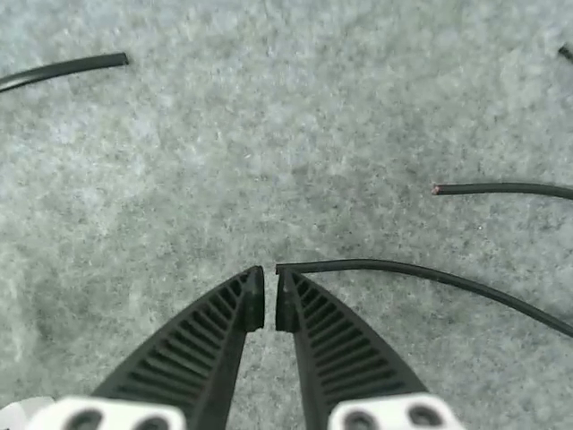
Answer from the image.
The real-world distance between point [550, 177] and point [510, 365] is approximately 79mm.
The distance from the camera to point [110, 264] is 169mm.
The camera sees point [436, 245] at a depth of 168mm.
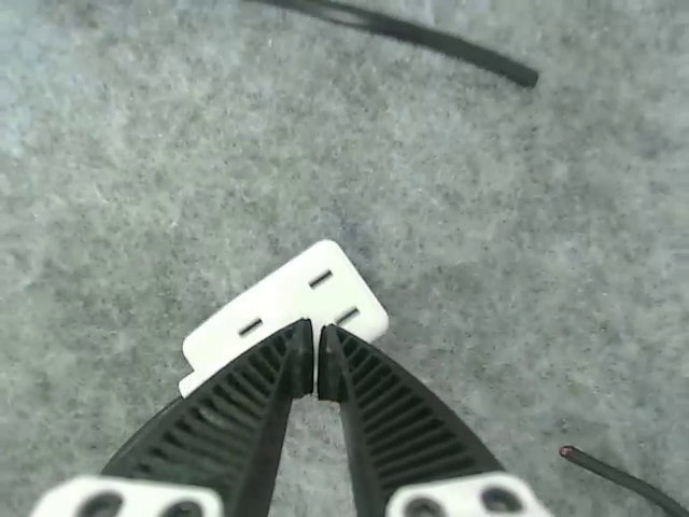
The real-world distance between point [266, 149] and point [375, 458] is approximately 94mm.
The distance from the camera to point [286, 23] is 142mm.
The camera sees point [144, 29] at a depth of 140mm.
